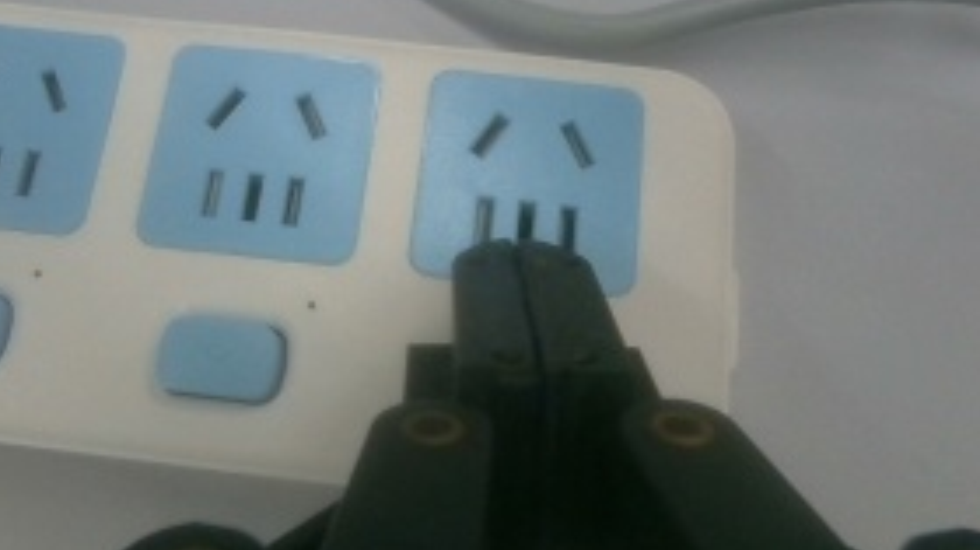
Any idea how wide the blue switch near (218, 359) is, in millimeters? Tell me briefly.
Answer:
The width of the blue switch near (218, 359) is 12mm.
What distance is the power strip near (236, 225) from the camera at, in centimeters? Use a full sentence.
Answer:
From the lens, the power strip near (236, 225) is about 11.7cm away.
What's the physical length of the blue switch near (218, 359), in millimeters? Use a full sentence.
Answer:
The physical length of the blue switch near (218, 359) comes to roughly 19mm.
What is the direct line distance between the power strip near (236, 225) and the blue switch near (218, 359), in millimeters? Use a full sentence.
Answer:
Measured in 3D, the distance from the power strip near (236, 225) to the blue switch near (218, 359) is 21mm.
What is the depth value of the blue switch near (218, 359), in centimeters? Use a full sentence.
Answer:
In this image, the depth of the blue switch near (218, 359) is roughly 11.1cm.
